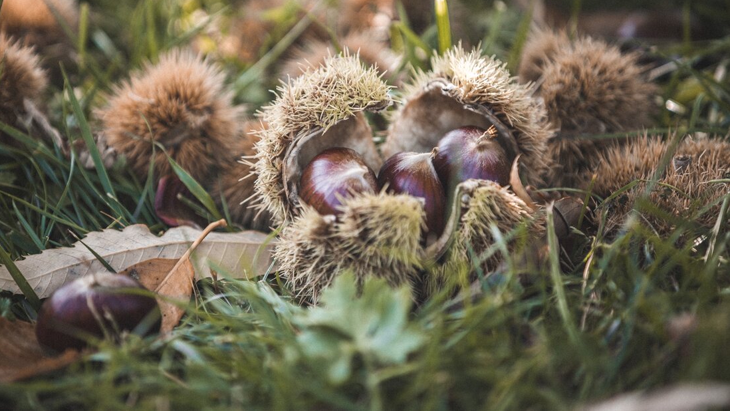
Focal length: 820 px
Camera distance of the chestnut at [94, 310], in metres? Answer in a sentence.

Seen from the camera, the chestnut at [94, 310] lies at a depth of 0.207 metres.

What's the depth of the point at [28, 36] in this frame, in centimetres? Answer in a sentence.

From the viewpoint of this photo, the point at [28, 36] is 32.2 centimetres away.

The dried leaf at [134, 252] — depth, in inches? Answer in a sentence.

From where the picture was taken, the dried leaf at [134, 252] is about 9.6 inches away.

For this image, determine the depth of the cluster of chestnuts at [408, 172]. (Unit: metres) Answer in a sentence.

The camera sees the cluster of chestnuts at [408, 172] at a depth of 0.223 metres.

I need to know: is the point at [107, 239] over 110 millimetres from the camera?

Yes

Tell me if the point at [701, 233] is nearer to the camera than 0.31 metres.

Yes

